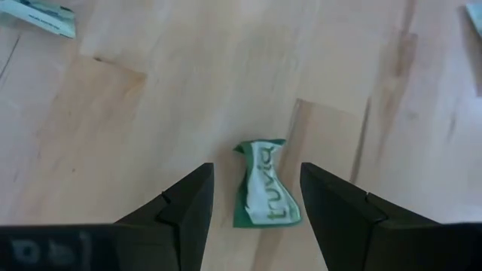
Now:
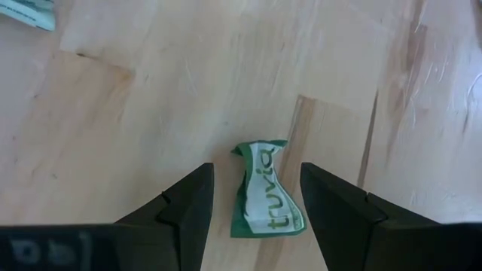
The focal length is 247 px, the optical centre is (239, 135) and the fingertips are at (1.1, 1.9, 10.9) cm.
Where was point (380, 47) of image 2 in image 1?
[373, 54]
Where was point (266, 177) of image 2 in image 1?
[265, 172]
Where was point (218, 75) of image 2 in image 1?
[222, 79]
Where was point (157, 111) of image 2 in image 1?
[166, 112]
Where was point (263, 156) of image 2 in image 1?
[263, 153]
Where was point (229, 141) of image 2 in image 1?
[232, 140]
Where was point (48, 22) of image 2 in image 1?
[70, 30]
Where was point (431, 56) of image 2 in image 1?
[421, 63]
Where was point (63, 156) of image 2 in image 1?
[80, 153]
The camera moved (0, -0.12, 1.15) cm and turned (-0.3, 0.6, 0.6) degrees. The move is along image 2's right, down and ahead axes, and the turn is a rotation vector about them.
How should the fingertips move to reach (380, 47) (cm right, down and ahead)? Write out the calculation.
Match in image 1: (373, 54)
Lens distortion: small
With the camera's turn undone = (373, 54) rotated by (0.3, -0.6, -0.6) degrees = (369, 52)
Disparity in x = 369 − 380 = -11 px
Pixels from centre = 369 − 239 = 130 px
Depth = (focal length × move right − pixels from centre × move ahead) / disparity = (247 × 0 − 130 × 1.15) / (-11) = (0 − 149.5) / (-11) = -149.5 / (-11) = 13.6 cm
Right of the camera = (x − centre x) × depth / focal length = (380 − 239) × 13.6 / 247 = 7.8 cm
Down from the camera = (y − centre y) × depth / focal length = (47 − 135) × 13.6 / 247 = -4.8 cm
Offset = (right, down, depth) − fingertips = (7.8, -4.8, 13.6) − (1.1, 1.9, 10.9) = (6.7, -6.7, 2.7) cm
Between the fingers? no
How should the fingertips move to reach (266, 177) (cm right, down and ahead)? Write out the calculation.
Match in image 1: (265, 172)
Lens distortion: small
With the camera's turn undone = (265, 172) rotated by (0.3, -0.6, -0.6) degrees = (263, 170)
Disparity in y = 170 − 177 = -7 px, too small to triangulate
Depth by eye ≈ 11.9 cm
Right of the camera = (x − centre x) × depth / focal length = (266 − 239) × 11.9 / 247 = 1.3 cm
Down from the camera = (y − centre y) × depth / focal length = (177 − 135) × 11.9 / 247 = 2.0 cm
Offset = (right, down, depth) − fingertips = (1.3, 2.0, 11.9) − (1.1, 1.9, 10.9) = (0.2, 0.1, 1.0) cm
Between the fingers? maybe
